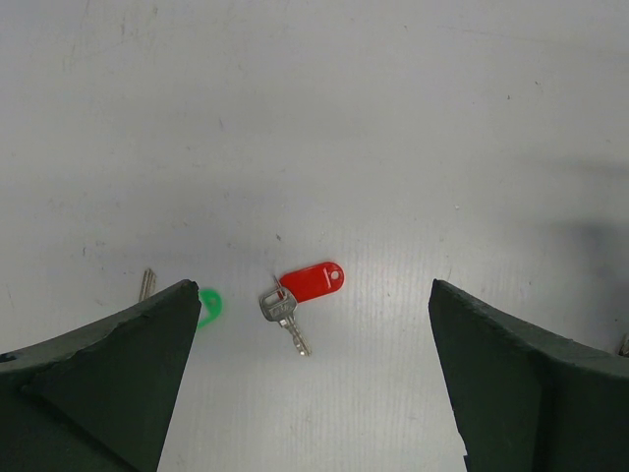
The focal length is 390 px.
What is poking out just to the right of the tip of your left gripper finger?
A curved, bright green object, partly hidden.
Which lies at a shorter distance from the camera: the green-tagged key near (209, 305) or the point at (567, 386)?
point at (567, 386)
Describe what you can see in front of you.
I see a plain, light grey surface with a silver key on a red tag lying between my two dark gripper fingers. Near the left finger, partly hidden by it, are a curved green item and a thin metal piece. The rest of the surface is mostly empty, with a soft shadow on the right.
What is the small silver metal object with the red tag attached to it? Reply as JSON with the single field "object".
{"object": "key"}
